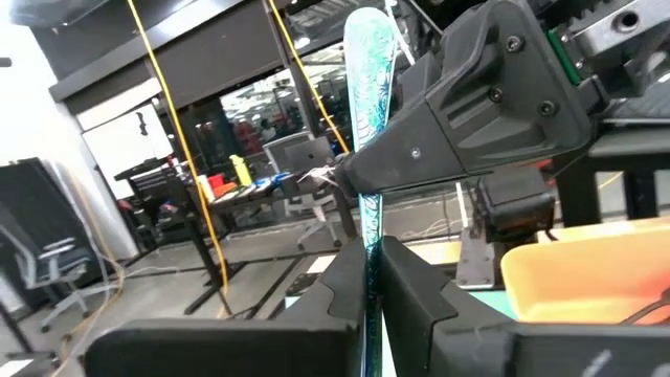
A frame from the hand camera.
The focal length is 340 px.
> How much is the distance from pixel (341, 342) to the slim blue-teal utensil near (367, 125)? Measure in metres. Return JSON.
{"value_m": 0.08}
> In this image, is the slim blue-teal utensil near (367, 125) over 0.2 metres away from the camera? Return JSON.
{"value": false}
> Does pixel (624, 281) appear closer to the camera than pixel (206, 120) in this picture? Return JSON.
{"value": true}
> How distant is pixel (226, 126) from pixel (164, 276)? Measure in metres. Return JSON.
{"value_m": 1.71}
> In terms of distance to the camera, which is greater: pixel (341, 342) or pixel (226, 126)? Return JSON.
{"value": "pixel (226, 126)"}
